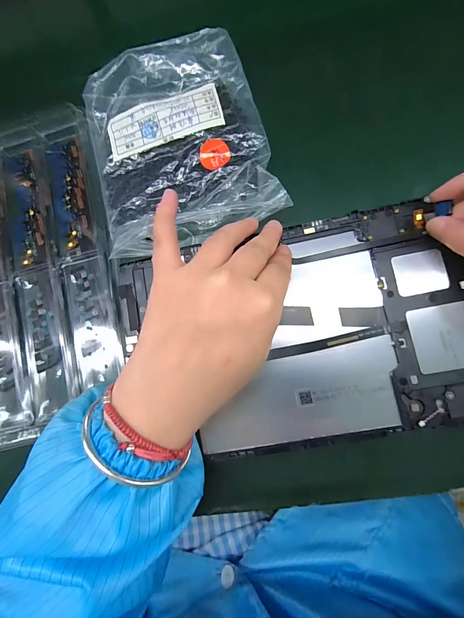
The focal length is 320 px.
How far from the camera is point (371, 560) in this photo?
32.8 centimetres

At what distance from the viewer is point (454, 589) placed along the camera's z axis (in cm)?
32.5

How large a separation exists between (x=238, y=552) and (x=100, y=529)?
0.300m

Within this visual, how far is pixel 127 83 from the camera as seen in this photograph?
0.878 feet

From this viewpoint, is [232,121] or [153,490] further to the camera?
[232,121]

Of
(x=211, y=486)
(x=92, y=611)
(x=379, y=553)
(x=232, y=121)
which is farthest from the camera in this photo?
(x=379, y=553)

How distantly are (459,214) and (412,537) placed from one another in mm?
345

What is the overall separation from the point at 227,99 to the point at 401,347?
0.231m

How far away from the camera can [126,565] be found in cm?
16.5

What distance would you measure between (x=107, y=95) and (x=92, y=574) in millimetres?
337

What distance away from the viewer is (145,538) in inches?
6.18

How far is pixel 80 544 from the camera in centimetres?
14.7

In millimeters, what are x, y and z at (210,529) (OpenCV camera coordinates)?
(-28, 276, 396)

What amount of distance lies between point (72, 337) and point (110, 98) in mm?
206

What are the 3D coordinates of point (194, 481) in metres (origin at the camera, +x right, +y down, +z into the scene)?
(-0.023, 0.106, 0.194)

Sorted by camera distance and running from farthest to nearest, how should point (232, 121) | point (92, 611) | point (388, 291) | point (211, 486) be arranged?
point (232, 121), point (211, 486), point (388, 291), point (92, 611)

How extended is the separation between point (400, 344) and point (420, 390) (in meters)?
0.030

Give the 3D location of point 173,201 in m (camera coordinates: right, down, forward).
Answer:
(-0.033, -0.060, 0.178)

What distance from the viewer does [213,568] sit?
0.361 metres

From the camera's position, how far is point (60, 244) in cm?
26.8

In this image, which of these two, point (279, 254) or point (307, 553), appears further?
point (307, 553)

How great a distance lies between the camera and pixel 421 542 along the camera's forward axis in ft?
1.124

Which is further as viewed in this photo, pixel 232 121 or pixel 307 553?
pixel 307 553
